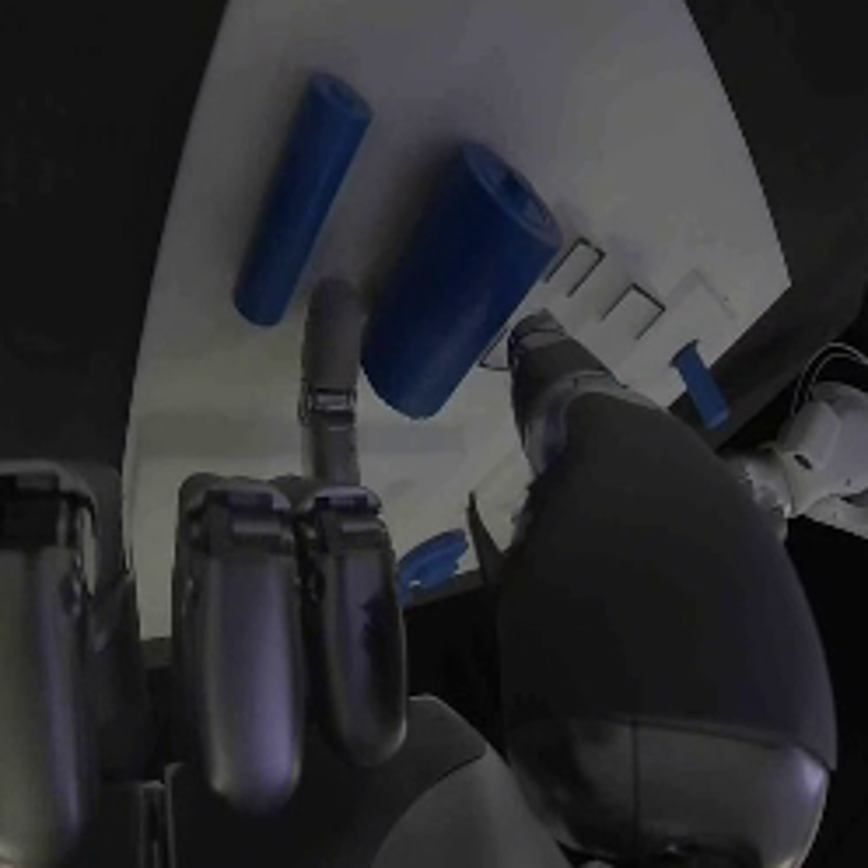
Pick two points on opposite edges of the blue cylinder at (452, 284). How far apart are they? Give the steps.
True size ~ 3.0 cm
Endpoints: (402, 254), (507, 317)
Apparent size = sqrt((507 - 402)**2 + (317 - 254)**2) = 122 px
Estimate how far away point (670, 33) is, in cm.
10.2
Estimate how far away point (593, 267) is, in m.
0.154
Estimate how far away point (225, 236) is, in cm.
10.5
